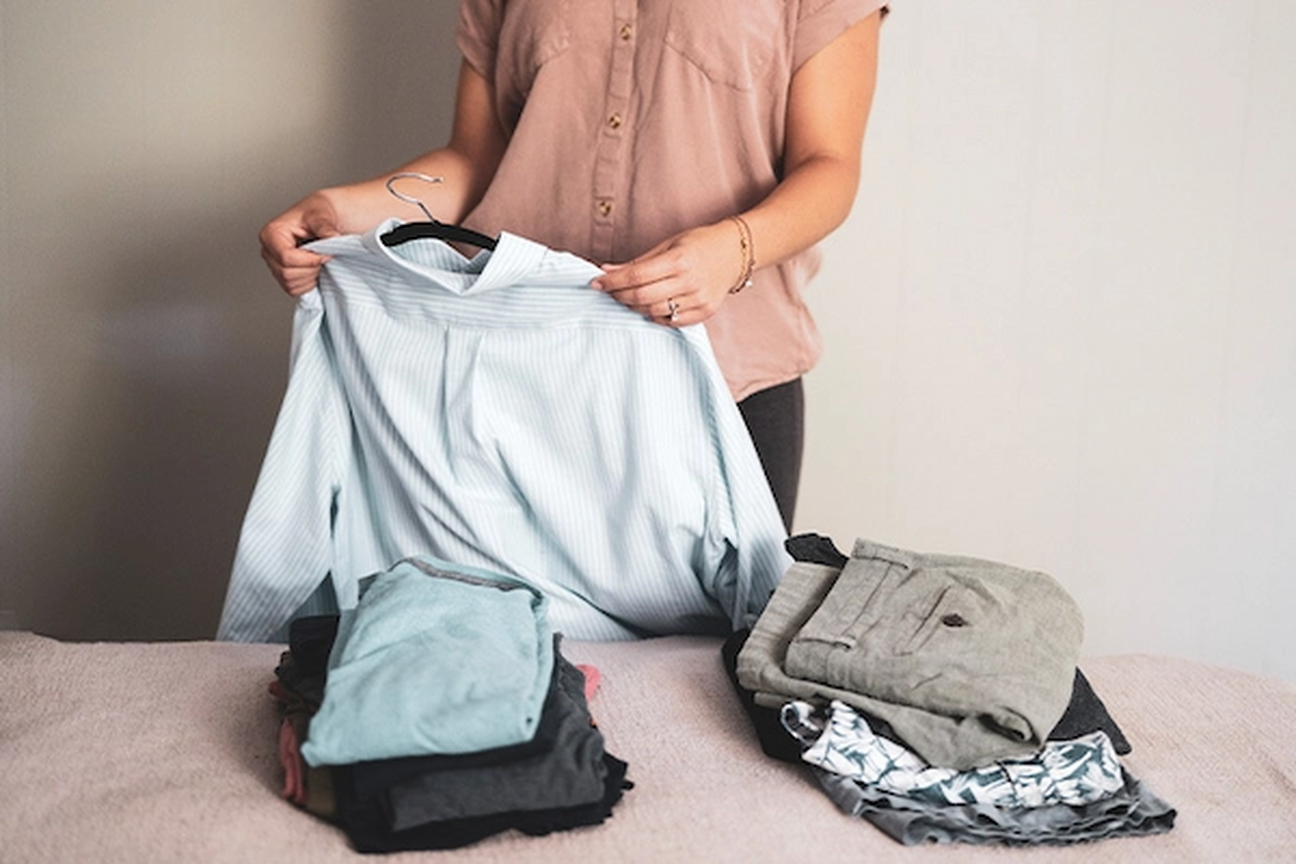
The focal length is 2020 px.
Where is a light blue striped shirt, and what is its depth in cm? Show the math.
Location: (504, 450)
Opposite edges: (284, 407), (772, 502)
Size in pixels = √((772 − 284)² + (502 − 407)²) = 497 px
Physical size ≈ 46.5 cm
Depth = focal length × physical size ÷ size in pixels = 2020 × 46.5 ÷ 497 = 189.0 cm
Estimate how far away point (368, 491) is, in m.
1.966
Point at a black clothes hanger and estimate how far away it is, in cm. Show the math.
Location: (430, 223)
Opposite edges: (387, 191), (493, 249)
Size in pixels = √((493 − 387)² + (249 − 191)²) = 121 px
Physical size ≈ 11.1 cm
Depth = focal length × physical size ÷ size in pixels = 2020 × 11.1 ÷ 121 = 185.3 cm
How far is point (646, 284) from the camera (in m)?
1.803
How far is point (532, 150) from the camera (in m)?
2.103
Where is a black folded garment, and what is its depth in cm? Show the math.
Location: (474, 828)
Opposite edges: (344, 830), (621, 798)
Size in pixels = √((621 − 344)² + (830 − 798)²) = 279 px
Physical size ≈ 20.2 cm
Depth = focal length × physical size ÷ size in pixels = 2020 × 20.2 ÷ 279 = 146.3 cm
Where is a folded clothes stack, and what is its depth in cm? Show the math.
Location: (940, 698)
Opposite edges: (767, 612), (1173, 819)
Size in pixels = √((1173 − 767)² + (819 − 612)²) = 456 px
Physical size ≈ 35.9 cm
Depth = focal length × physical size ÷ size in pixels = 2020 × 35.9 ÷ 456 = 159.0 cm
